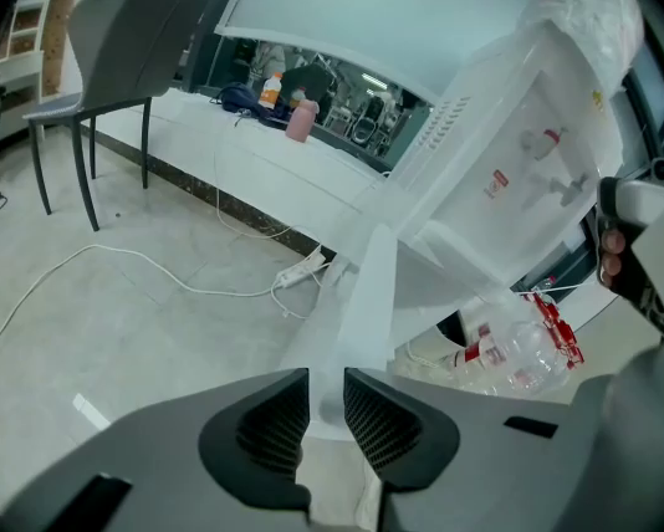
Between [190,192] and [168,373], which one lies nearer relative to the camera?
[168,373]

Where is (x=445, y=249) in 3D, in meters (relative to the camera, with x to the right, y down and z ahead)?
(0.181, -0.028, 0.273)

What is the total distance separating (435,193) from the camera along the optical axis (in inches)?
9.50

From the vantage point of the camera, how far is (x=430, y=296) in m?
0.444

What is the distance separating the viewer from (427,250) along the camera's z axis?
0.294m

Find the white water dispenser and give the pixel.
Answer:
(521, 170)

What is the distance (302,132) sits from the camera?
56.3cm

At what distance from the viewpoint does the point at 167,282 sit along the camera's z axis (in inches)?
17.63

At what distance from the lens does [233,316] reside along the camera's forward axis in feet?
1.601

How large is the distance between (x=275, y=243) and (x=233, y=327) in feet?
1.301

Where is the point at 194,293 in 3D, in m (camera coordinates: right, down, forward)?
(-0.399, 0.078, 0.471)

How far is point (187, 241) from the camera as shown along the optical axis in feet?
1.867

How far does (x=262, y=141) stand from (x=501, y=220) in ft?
2.250

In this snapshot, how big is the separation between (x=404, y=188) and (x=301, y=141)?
44.7cm

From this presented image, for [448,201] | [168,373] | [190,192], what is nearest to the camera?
[448,201]

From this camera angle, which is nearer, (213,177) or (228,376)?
(228,376)

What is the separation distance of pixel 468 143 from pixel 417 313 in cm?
43.9

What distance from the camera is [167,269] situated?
1.549 feet

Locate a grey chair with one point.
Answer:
[124,34]
